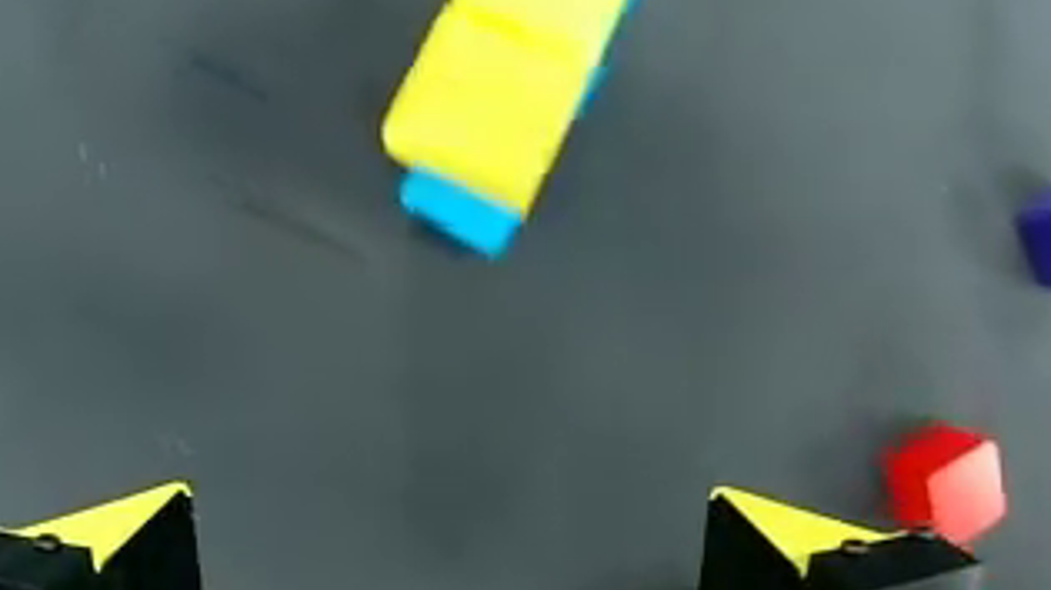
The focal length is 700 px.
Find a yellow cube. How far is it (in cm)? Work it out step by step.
Position in the image: (485, 108)
Edge pixels: (409, 75), (560, 148)
Size in pixels = sqrt((560 - 409)^2 + (148 - 75)^2) = 168 px
True size ≈ 3.2 cm
Distance from the camera = focal length * true size / size in pixels = 700 * 3.2 / 168 = 13.3 cm
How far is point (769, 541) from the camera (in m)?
0.079
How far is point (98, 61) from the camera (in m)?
0.236
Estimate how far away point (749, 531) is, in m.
0.086
